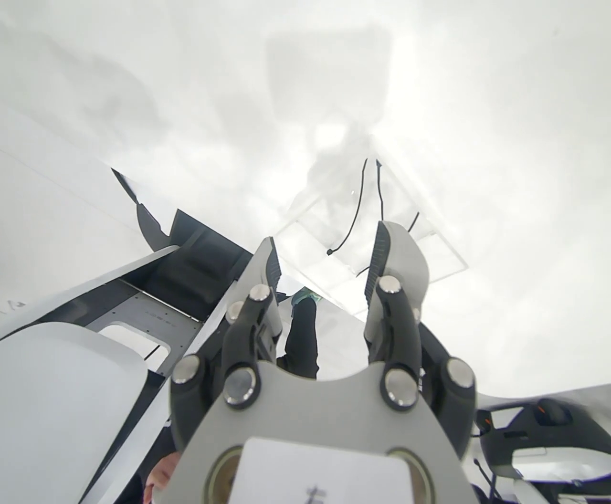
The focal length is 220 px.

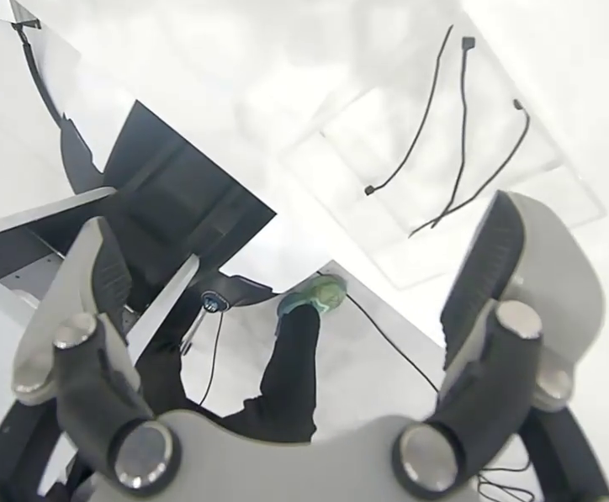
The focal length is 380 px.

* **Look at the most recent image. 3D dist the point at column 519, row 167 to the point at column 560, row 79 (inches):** 1.6
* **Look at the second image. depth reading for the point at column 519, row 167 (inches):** 6.9
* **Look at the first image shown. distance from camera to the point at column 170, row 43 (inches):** 5.0
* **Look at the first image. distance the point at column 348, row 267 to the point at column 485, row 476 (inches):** 140.1
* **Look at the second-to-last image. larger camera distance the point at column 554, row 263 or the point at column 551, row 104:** point at column 554, row 263
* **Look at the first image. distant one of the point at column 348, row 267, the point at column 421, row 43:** point at column 348, row 267
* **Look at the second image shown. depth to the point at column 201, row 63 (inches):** 7.5
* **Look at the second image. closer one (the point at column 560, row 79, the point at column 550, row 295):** point at column 550, row 295
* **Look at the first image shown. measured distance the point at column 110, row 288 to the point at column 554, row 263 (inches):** 26.9
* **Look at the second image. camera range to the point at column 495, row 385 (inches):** 2.6
